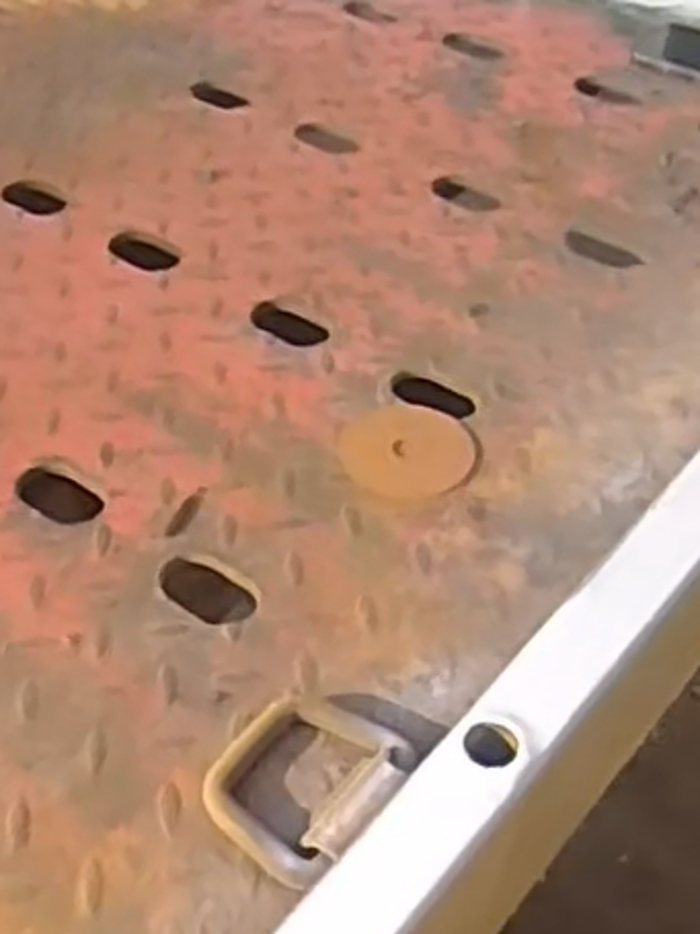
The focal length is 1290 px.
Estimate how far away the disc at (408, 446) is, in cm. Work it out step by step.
Opposite edges: (338, 452), (478, 452)
Actual span ≈ 7.9 cm
Span in pixels = 478 - 338 = 140 px
Depth = focal length × actual span / span in pixels = 1290 × 7.9 / 140 = 72.8 cm
